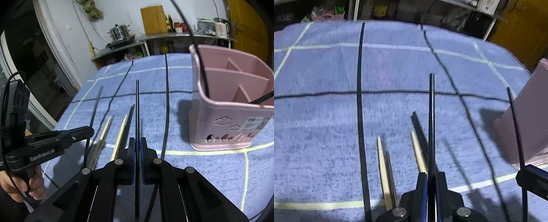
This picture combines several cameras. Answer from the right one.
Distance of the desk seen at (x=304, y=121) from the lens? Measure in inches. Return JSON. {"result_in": 7.8}
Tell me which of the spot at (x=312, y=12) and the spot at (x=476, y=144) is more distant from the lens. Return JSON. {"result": "spot at (x=312, y=12)"}
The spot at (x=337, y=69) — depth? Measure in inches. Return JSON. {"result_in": 11.0}
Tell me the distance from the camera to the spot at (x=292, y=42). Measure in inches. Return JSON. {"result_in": 12.5}
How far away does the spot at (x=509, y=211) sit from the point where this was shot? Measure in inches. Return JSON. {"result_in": 6.7}
